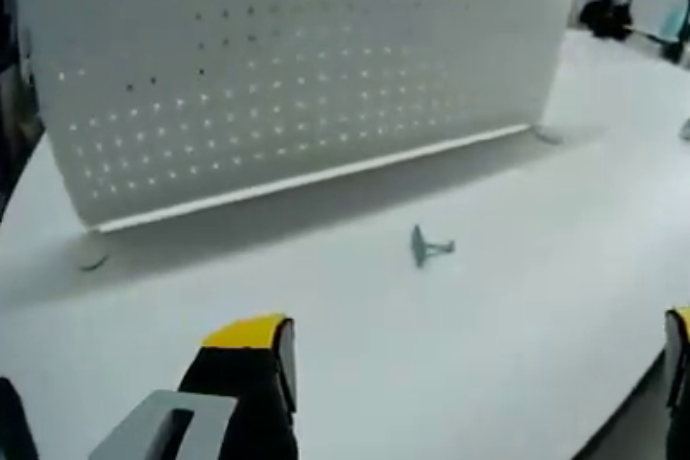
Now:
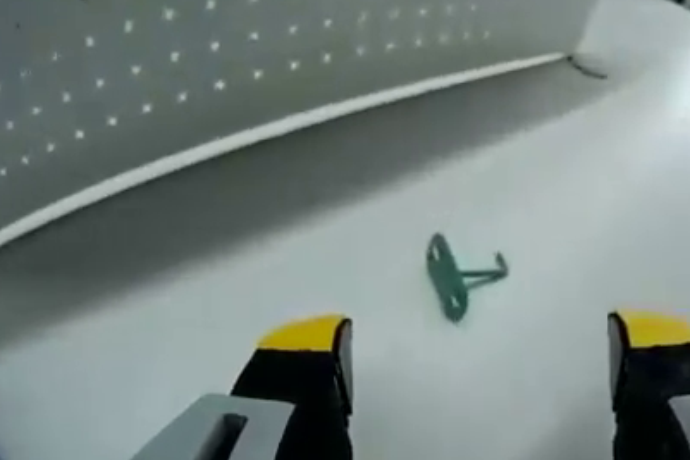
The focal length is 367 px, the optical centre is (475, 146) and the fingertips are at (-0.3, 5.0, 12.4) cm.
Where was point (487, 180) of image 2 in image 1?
[452, 206]
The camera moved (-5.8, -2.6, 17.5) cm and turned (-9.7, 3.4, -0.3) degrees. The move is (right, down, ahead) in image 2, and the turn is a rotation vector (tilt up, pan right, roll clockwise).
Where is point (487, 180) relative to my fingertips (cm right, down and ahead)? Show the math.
Match in image 1: (452, 206)
Lens distortion: small
Corrected for the turn = (452, 206) rotated by (9.7, -3.4, 0.3) degrees = (430, 143)
Shift in x = 430 − 487 = -57 px
Pixels from centre = 430 − 475 = -45 px
Depth = (focal length × move right − pixels from centre × move ahead) / shift = (367 × (-5.8) − (-45) × 17.5) / (-57) = (-2128.6 − (-787.5)) / (-57) = -1341.1 / (-57) = 23.5 cm
Right of the camera = (x − centre x) × depth / focal length = (487 − 475) × 23.5 / 367 = 0.8 cm
Down from the camera = (y − centre y) × depth / focal length = (180 − 146) × 23.5 / 367 = 2.2 cm
From the fingertips = (right, down, depth) − fingertips = (0.8, 2.2, 23.5) − (-0.3, 5.0, 12.4) = (1.1, -2.8, 11.1) cm
Is that point where the fingertips would close? no
